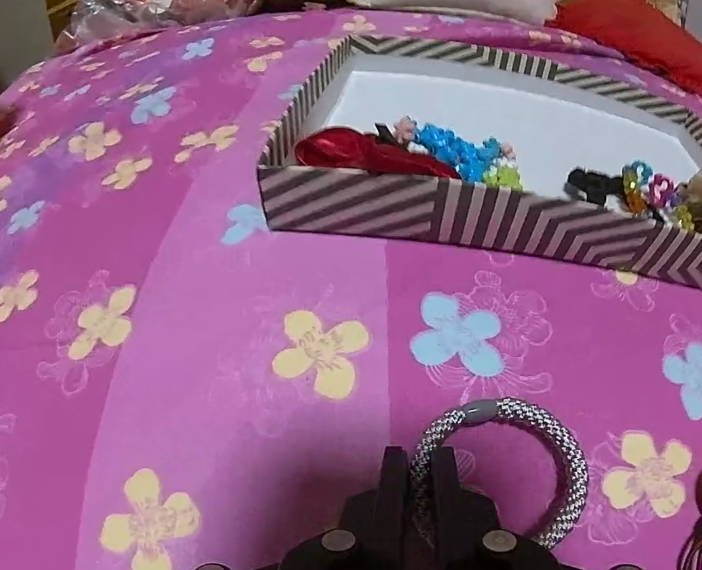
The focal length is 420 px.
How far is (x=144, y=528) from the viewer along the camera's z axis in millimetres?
111

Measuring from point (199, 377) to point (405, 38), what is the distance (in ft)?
1.014

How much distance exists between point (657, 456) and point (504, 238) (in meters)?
0.115

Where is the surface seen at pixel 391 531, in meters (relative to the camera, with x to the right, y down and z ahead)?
(0.007, 0.051, 0.075)

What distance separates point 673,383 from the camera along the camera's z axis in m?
0.137

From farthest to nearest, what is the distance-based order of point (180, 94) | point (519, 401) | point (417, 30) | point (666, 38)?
1. point (666, 38)
2. point (417, 30)
3. point (180, 94)
4. point (519, 401)

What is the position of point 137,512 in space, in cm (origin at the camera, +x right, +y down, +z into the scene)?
(-7.8, 7.3, 11.5)

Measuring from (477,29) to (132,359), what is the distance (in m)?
0.475

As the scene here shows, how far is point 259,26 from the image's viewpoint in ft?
1.664

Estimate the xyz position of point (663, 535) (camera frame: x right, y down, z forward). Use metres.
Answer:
(0.109, 0.086, 0.096)

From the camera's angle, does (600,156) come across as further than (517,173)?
Yes

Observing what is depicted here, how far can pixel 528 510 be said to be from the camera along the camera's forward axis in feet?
0.362

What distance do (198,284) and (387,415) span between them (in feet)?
0.339

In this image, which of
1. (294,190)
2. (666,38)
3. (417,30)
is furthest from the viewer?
(666,38)

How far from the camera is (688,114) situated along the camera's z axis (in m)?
0.278

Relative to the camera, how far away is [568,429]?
0.128 metres

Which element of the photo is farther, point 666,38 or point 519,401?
point 666,38

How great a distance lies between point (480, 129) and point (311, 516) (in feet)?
0.846

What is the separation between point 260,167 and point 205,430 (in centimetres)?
10.7

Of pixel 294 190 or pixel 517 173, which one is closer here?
pixel 294 190

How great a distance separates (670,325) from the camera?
0.157 m

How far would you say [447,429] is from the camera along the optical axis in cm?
12.7

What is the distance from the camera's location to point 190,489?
0.121 meters
